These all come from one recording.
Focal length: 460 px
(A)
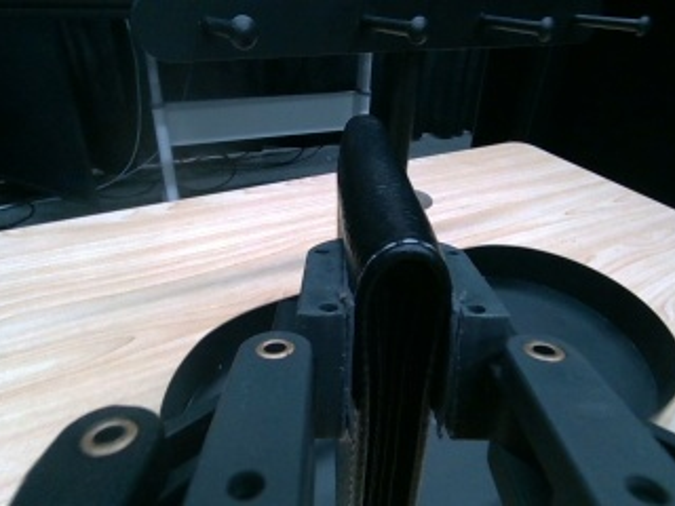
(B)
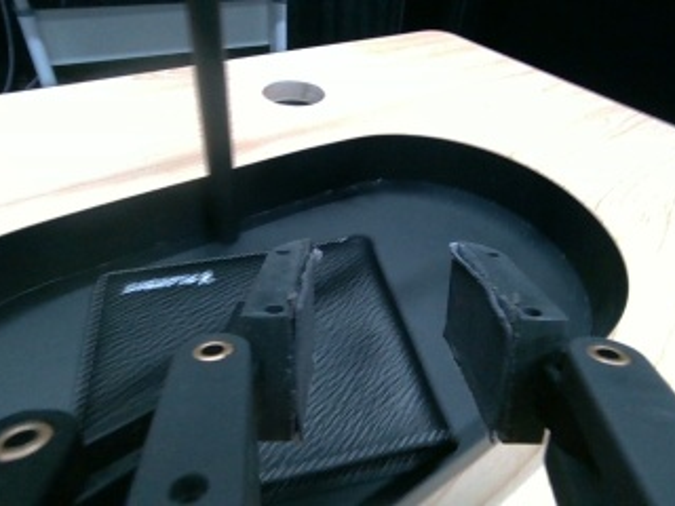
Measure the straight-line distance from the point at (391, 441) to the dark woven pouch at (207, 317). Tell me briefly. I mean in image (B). Somewhere around 3.0 inches.
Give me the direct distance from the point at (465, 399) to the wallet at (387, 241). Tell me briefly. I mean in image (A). About 1.2 inches, straight-line.
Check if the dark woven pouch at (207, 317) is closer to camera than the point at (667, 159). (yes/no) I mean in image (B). Yes
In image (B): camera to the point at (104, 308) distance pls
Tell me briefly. Somewhere near 6.7 inches.
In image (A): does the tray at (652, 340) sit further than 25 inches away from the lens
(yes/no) No
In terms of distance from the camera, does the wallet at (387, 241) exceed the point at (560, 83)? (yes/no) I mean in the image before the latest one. No
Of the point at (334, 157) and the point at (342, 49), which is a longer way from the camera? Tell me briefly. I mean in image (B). the point at (342, 49)
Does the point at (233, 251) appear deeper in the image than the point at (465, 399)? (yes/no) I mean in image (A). Yes
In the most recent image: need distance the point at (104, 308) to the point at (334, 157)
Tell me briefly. About 5.2 inches.
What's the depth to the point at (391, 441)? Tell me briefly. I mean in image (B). 5.3 inches or so.
